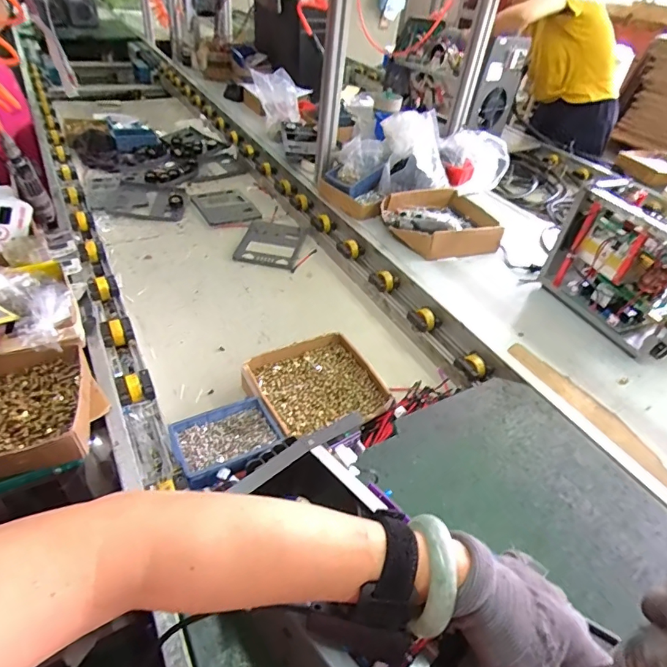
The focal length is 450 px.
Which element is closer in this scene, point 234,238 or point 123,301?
point 123,301

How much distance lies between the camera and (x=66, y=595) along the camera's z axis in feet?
0.67

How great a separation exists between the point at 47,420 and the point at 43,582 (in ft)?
1.43

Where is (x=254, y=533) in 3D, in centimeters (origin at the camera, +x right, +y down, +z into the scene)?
(-4.3, 10.9, 24.4)

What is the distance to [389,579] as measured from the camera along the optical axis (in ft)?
0.87

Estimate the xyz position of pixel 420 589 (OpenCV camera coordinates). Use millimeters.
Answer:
(53, 155, 272)

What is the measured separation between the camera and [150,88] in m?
2.22

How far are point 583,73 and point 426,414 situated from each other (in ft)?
5.27

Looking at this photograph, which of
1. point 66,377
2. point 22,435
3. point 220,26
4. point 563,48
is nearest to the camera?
point 22,435

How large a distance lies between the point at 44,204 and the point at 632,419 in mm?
1205

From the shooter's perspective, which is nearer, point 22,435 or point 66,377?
point 22,435

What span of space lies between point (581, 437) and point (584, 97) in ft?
5.04

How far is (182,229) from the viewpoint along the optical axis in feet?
4.01

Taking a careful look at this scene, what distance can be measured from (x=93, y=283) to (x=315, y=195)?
2.177 feet

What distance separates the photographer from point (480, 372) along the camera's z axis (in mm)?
815

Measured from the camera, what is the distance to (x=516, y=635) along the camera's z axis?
0.27 metres

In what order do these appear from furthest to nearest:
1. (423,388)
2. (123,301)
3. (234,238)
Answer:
(234,238) → (123,301) → (423,388)

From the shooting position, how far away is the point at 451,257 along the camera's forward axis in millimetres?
1049

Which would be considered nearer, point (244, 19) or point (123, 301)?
point (123, 301)

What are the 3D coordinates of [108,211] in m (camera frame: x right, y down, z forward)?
(-0.618, -0.335, 1.232)

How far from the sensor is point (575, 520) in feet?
1.89

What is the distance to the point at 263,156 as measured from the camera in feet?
4.91

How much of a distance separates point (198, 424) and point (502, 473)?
0.45 m
